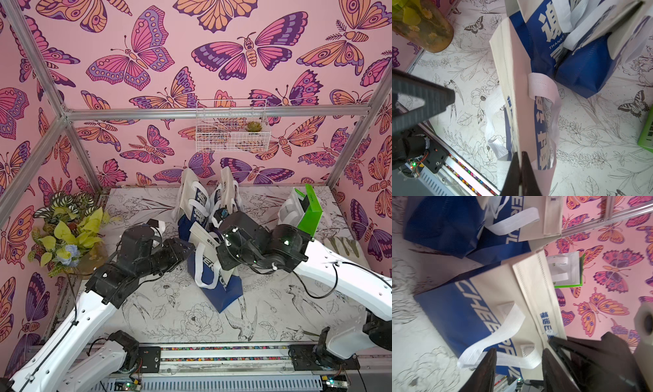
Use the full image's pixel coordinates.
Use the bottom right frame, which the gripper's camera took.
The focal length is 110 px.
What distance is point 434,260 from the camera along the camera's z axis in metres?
0.260

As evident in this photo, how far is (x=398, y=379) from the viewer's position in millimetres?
210

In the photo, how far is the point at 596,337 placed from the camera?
0.639 m

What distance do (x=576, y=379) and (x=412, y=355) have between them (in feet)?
1.027

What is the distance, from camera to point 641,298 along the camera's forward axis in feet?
1.811

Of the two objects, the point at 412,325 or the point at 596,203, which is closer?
the point at 412,325

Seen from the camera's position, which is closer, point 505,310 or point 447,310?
point 505,310

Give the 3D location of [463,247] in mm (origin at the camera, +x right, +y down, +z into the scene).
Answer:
(-135, -98, 245)

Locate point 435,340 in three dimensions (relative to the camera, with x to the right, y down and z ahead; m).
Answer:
(-0.208, 0.105, 0.259)

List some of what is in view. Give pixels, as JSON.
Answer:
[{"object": "white handle", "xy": [504, 325]}]

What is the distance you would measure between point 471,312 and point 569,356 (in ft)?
0.504

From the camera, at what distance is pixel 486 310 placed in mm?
148

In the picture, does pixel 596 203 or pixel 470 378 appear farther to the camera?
pixel 596 203

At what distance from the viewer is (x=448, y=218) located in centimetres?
17.4

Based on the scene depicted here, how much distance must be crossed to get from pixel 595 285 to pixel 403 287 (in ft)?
2.674

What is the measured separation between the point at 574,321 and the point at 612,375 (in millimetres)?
640

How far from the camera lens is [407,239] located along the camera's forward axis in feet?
0.716

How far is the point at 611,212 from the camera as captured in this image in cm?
58.3
